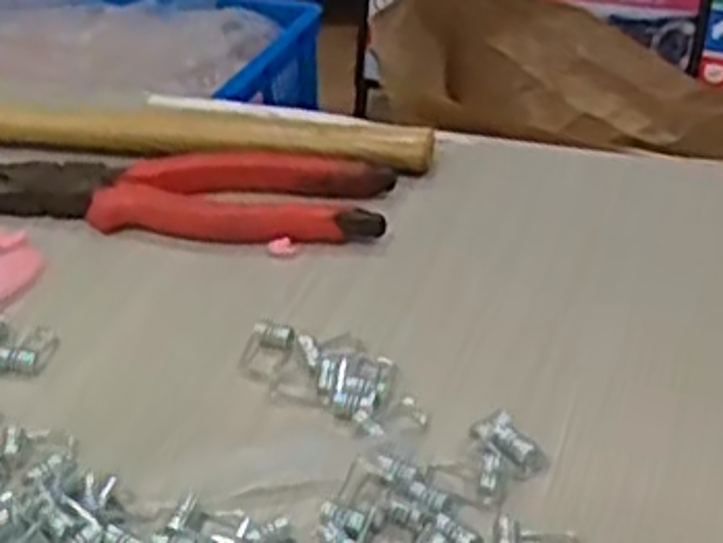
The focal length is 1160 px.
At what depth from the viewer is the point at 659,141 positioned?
43.61 inches

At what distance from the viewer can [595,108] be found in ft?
3.624

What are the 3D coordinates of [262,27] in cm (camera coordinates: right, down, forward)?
(-13.2, -32.4, 153.4)

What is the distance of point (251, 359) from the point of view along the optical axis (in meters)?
0.388

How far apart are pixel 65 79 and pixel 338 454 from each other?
49.84 inches

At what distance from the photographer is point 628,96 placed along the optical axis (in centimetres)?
105.9

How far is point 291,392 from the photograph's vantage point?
1.223ft

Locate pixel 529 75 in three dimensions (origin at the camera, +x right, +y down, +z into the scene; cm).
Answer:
(16.1, -18.9, 112.6)

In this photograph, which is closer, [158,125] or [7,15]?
[158,125]

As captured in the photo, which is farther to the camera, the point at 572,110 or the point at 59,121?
the point at 572,110

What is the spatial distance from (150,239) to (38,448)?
0.120 metres

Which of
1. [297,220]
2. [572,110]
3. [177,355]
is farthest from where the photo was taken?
[572,110]

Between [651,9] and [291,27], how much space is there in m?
0.733

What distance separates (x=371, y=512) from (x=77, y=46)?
4.449 feet

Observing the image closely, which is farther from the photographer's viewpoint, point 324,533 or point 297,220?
point 297,220

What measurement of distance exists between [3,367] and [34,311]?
2.9 centimetres

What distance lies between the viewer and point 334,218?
17.21 inches

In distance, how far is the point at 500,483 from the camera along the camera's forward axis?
0.337m

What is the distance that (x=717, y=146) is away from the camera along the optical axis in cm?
108.7

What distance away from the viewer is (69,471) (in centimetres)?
33.7

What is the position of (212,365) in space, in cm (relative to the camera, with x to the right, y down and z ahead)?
(-5.0, 3.1, 38.6)

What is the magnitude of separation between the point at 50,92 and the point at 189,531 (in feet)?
4.158

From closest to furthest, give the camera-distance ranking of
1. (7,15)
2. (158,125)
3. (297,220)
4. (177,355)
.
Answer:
1. (177,355)
2. (297,220)
3. (158,125)
4. (7,15)
